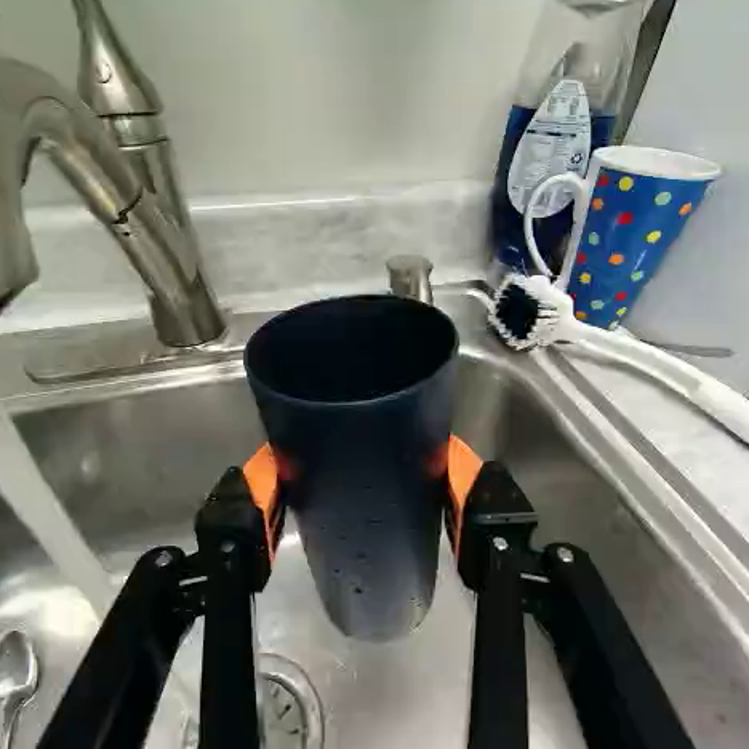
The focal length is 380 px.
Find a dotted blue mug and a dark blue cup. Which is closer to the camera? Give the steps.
Dotted blue mug: at (639, 192), depth ~ 27.4 cm
Dark blue cup: at (351, 373), depth ~ 18.8 cm
Compare the depths: 18.8 < 27.4
Answer: dark blue cup
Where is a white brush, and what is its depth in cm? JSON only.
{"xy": [532, 312], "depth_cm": 31.5}
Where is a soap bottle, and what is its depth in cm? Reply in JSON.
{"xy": [575, 72], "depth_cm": 30.5}
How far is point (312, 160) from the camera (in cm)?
36.5
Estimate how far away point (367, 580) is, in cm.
16.6
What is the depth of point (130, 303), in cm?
37.1
